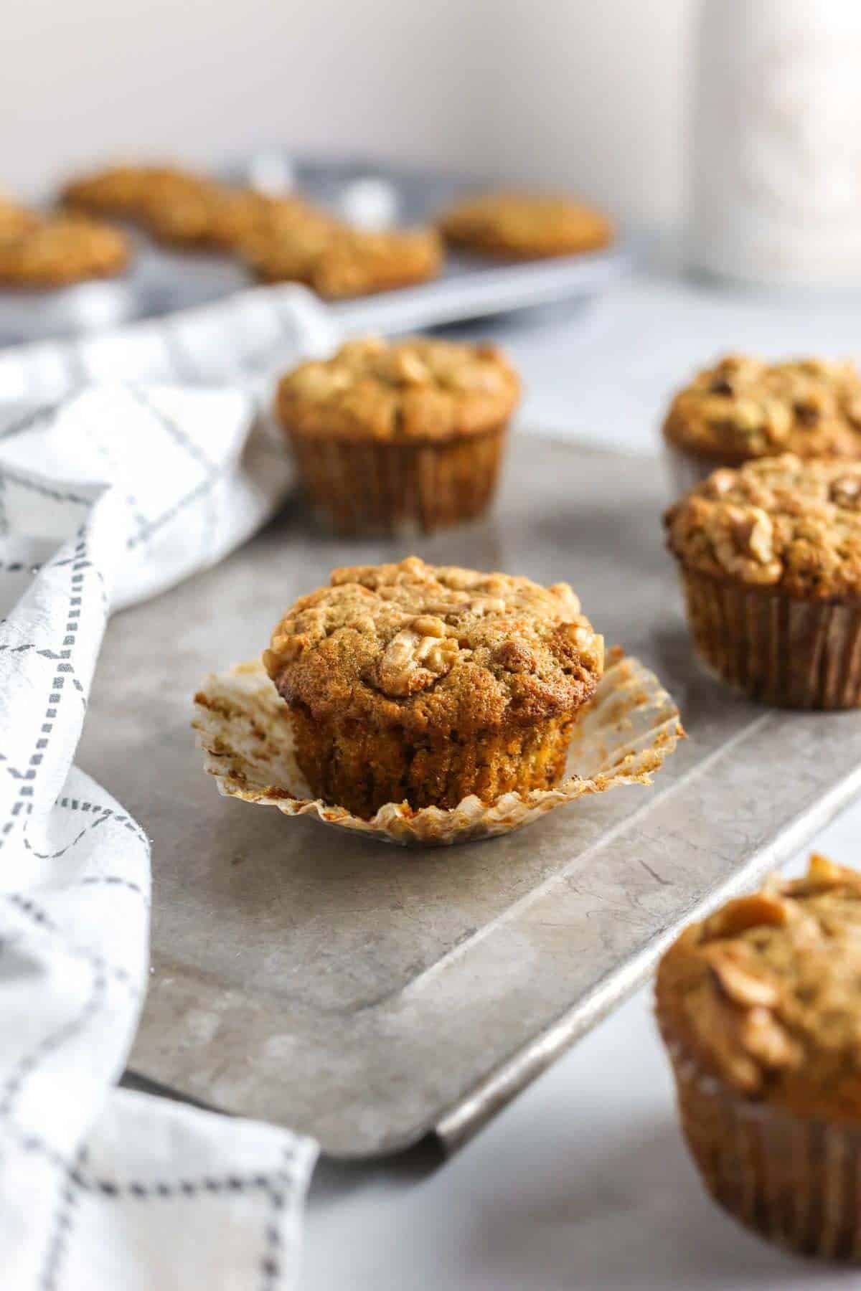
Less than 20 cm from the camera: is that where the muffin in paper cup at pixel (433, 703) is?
no

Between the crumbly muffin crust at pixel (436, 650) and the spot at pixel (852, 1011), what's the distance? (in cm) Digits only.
14.1

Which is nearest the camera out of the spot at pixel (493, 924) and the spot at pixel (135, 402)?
spot at pixel (493, 924)

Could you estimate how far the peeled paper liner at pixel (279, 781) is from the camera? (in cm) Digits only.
52.6

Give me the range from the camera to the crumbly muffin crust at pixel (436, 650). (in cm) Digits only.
49.9

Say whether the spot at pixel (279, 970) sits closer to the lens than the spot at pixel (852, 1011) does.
no

